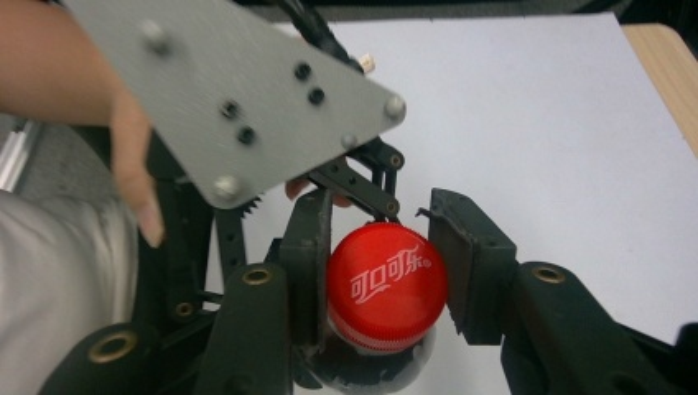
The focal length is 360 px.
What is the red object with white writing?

It is a bottle cap.

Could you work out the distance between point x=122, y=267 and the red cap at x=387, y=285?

0.357 meters

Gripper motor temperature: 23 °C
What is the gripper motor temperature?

23 °C

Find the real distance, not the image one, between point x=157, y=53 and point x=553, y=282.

0.100 meters

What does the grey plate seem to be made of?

Metal

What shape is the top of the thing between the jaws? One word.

Round

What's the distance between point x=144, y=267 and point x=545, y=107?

0.457 meters

